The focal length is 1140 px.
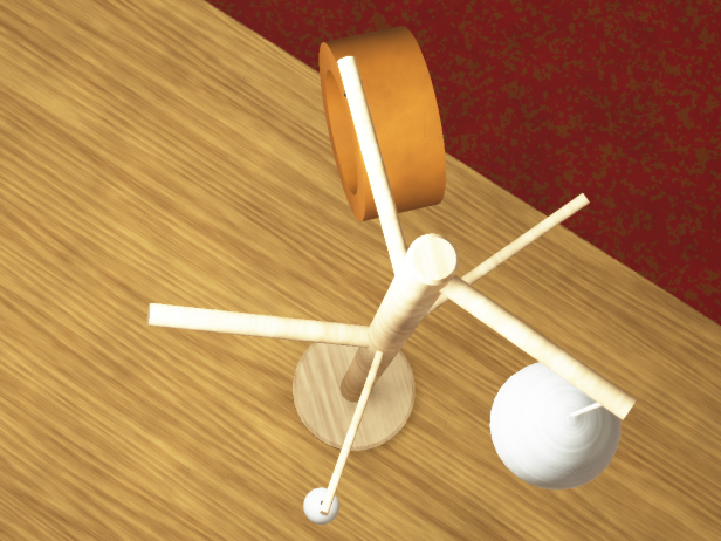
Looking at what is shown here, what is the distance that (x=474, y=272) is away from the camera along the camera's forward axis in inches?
27.25

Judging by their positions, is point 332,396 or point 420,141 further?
point 332,396

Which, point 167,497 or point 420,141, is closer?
point 420,141

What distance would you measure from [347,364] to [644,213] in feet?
2.868

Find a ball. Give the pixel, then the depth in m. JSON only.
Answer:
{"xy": [551, 430], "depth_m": 0.568}

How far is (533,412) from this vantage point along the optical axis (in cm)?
57.2

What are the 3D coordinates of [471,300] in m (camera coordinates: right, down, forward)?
(0.050, 0.014, 0.520)

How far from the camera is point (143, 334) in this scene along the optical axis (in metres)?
0.960

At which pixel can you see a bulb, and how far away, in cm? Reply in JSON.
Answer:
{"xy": [315, 505], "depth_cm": 69.7}

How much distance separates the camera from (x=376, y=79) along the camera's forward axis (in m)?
0.636

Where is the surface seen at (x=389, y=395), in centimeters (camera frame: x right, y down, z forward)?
(2.4, 10.4, 95.2)

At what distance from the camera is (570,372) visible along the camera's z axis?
504 mm

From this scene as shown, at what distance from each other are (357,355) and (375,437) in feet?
0.605

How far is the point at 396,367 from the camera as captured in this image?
95.8cm

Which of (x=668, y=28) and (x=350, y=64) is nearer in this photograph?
(x=350, y=64)

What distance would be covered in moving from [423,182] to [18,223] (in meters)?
0.459

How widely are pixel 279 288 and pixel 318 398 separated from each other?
0.337 feet

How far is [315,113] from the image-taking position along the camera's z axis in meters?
1.019

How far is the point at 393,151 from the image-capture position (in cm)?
63.7
